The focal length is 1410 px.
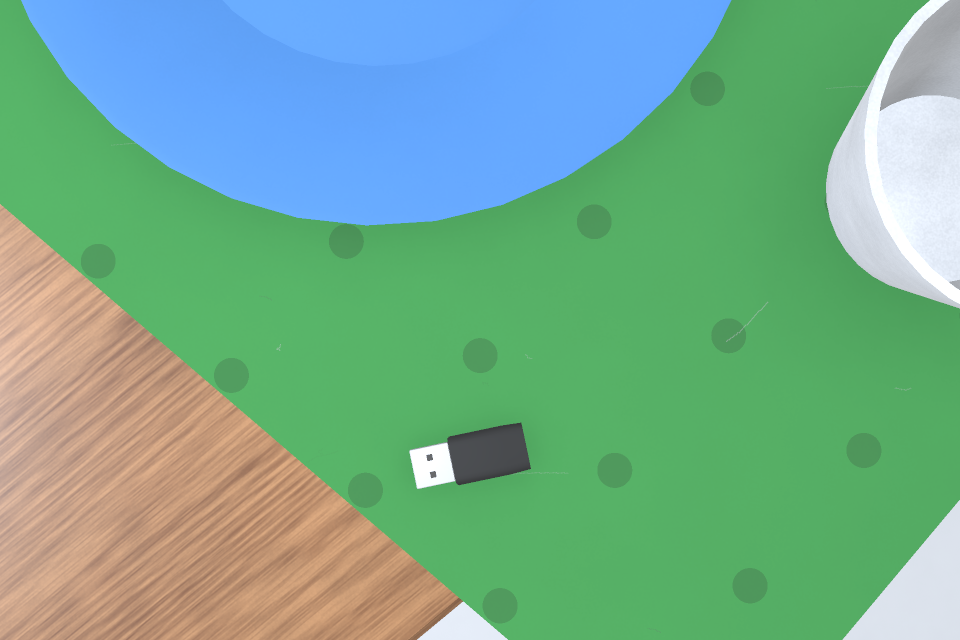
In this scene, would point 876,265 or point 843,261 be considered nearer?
point 876,265

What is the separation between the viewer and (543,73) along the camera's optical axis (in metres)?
0.428

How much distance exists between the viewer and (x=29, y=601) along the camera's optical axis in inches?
17.05

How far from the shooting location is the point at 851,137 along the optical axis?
1.229 ft

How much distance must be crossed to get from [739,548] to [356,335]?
0.442 feet

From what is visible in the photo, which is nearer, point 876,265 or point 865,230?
point 865,230

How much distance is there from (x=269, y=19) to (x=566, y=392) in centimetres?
14.7

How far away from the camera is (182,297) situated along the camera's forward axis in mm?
436

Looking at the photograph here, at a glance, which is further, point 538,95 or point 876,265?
point 538,95

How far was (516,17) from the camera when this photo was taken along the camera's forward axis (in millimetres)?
435

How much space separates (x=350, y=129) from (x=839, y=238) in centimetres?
15.3

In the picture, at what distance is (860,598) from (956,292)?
0.129 meters

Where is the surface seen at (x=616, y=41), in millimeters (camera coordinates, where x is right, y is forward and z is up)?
(41, 427, 84)

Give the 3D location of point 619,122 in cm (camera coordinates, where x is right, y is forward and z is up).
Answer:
(4.2, 42.3, 5.9)

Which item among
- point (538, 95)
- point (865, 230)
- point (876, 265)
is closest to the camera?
point (865, 230)

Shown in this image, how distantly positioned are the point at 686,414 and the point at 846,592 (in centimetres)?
7.3

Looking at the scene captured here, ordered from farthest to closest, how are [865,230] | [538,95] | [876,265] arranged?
[538,95]
[876,265]
[865,230]

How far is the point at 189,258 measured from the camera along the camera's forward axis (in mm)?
436

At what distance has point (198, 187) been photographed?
0.437 m

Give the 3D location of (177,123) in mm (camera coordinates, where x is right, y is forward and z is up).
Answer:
(-91, 424, 59)

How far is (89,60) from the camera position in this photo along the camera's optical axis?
1.390 feet

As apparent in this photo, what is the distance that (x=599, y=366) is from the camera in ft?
1.428

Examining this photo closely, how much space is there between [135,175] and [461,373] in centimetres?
11.8
